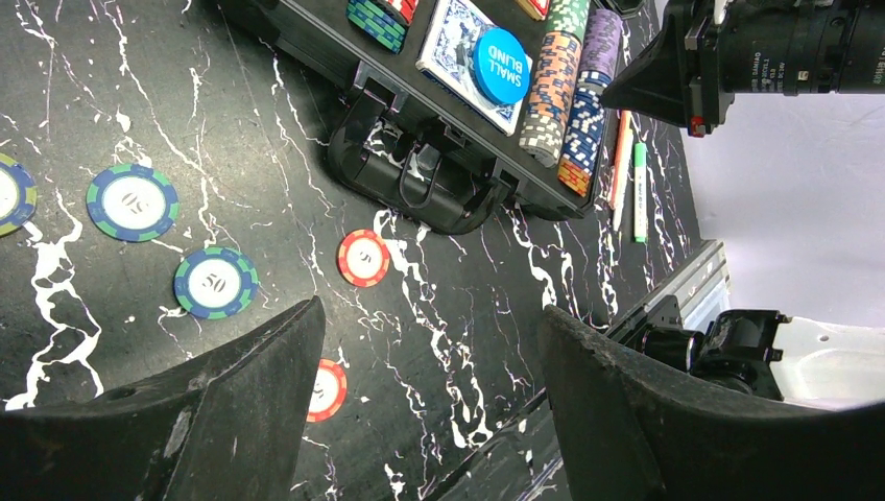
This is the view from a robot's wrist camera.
Compared with the fingertips, the blue chip at x=502, y=68 sits off to the side by 2 inches to the right.
Horizontally, the red chip at x=330, y=383 is offset from the gripper to the left.
Only counting the approach direction, the blue chip at x=502, y=68 is forward of the fingertip plane by 8 inches.
The depth of the red chip at x=330, y=383 is 12 inches.
